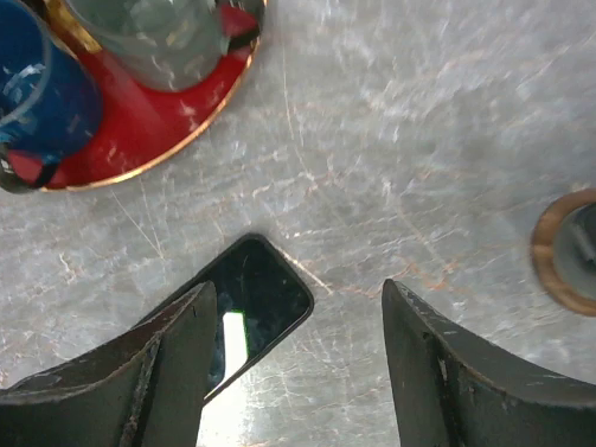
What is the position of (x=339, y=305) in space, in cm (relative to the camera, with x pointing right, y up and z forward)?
(3.0, -6.0, 33.6)

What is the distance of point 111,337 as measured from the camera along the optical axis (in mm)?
337

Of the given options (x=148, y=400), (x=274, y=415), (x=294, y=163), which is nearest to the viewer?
(x=148, y=400)

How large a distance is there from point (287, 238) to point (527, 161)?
0.19 metres

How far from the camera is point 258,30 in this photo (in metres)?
0.31

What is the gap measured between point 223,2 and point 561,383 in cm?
28.5

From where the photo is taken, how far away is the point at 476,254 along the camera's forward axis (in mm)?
339

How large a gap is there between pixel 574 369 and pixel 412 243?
0.478 ft

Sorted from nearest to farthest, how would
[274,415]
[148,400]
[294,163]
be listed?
[148,400] < [274,415] < [294,163]

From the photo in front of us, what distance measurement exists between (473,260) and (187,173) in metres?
0.22

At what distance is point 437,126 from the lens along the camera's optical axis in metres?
0.35

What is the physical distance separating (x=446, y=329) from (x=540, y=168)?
296 mm

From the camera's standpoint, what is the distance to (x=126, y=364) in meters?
0.08

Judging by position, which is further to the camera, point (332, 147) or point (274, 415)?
point (332, 147)

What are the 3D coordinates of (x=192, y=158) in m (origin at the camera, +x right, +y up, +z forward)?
(-0.080, 0.049, 0.356)

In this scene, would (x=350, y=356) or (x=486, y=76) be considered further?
(x=486, y=76)

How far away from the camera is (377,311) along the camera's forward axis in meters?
0.34

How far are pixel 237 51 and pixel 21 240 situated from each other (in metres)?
0.22

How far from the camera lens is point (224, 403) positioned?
0.33 metres

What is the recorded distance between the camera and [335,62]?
365 millimetres

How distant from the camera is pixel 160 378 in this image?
0.09 meters

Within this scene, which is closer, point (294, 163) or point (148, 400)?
point (148, 400)

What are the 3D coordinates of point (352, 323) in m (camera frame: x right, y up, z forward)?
(0.039, -0.072, 0.334)
